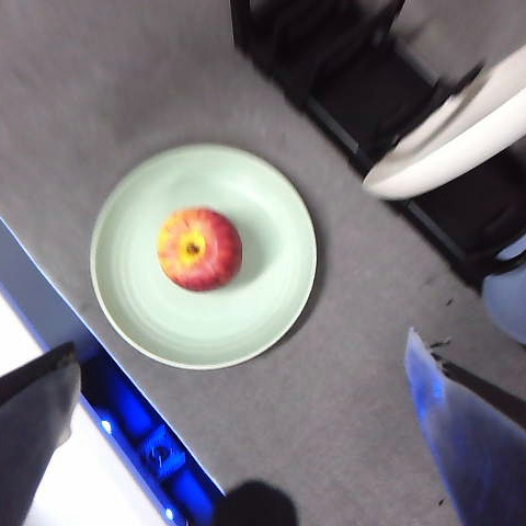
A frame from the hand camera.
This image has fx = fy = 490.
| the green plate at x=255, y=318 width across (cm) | 19.9 |
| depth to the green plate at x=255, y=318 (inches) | 17.1 |
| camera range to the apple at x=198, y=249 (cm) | 39.0 |
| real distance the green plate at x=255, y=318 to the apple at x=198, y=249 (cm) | 8.7 |
